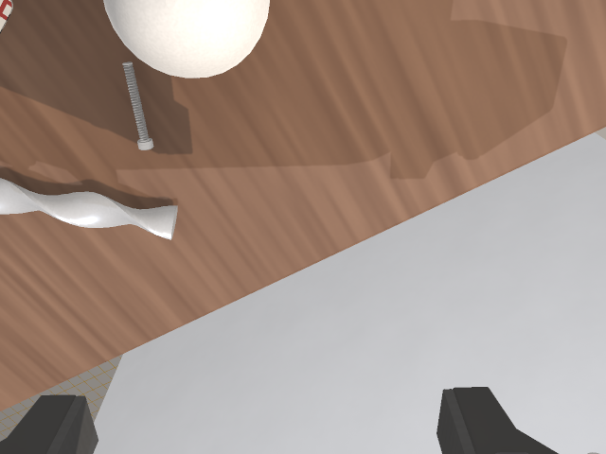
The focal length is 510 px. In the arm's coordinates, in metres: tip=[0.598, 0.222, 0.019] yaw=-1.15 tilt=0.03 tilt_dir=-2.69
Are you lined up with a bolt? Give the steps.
Bolt: pixel (137, 108)
Where the gripper would land: (277, 243)
Offset right in the picture ≈ -0.040 m
Offset up in the picture ≈ 0.052 m
Picture right, in the arm's axes = (cos(yaw), sin(yaw)) = (cos(-1.15), sin(-1.15)) = (0.408, -0.913)
Picture up, in the arm's axes = (-sin(yaw), cos(yaw)) = (0.913, 0.408)
Move = offset right × picture right + offset up × picture up = -0.040 × (0.408, -0.913) + 0.052 × (0.913, 0.408) = (0.031, 0.058) m
Target = tip + move = (0.598, 0.222) + (0.031, 0.058) = (0.629, 0.280) m
Length of the move = √(0.031² + 0.058²) = 0.066 m
Lined up (within 0.02 m)? 0.066 ≥ 0.02, so no
